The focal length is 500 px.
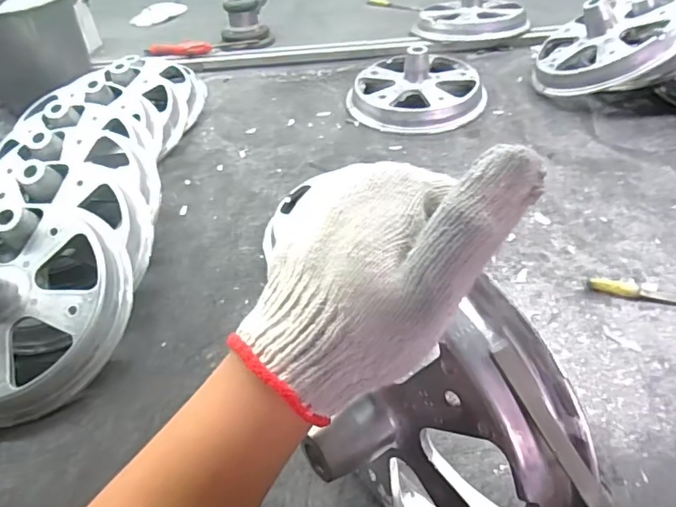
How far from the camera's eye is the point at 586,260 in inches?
20.66

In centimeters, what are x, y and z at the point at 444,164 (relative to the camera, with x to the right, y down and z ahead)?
(13.8, -11.6, 66.2)

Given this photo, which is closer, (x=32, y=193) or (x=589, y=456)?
(x=589, y=456)

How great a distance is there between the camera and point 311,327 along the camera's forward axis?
212 millimetres

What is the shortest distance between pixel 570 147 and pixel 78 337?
24.40 inches

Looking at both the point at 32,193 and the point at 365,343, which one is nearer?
the point at 365,343

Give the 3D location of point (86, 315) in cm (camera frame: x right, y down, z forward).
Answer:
(-22.1, 5.5, 43.1)

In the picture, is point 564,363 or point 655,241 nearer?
point 564,363

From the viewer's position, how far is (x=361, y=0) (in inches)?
45.22

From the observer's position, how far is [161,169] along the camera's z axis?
699 millimetres

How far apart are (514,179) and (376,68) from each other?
2.168 feet

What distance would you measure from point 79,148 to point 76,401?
0.293 metres

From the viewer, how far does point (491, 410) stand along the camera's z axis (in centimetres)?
21.8

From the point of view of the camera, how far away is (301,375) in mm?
211

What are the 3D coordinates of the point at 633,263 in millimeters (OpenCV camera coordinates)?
(296, 10, 519)

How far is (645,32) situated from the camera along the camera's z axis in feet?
2.308

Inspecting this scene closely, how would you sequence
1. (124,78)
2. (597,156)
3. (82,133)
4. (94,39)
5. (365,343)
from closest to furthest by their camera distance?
1. (365,343)
2. (82,133)
3. (597,156)
4. (124,78)
5. (94,39)

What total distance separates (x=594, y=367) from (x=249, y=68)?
0.755m

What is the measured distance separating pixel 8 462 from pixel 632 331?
0.543 m

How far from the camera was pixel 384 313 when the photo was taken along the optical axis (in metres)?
0.197

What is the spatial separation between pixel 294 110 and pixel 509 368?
2.160 ft

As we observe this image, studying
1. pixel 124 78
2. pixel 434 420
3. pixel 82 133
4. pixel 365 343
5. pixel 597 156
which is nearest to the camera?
pixel 365 343

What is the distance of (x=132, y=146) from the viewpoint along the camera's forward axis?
0.594 metres
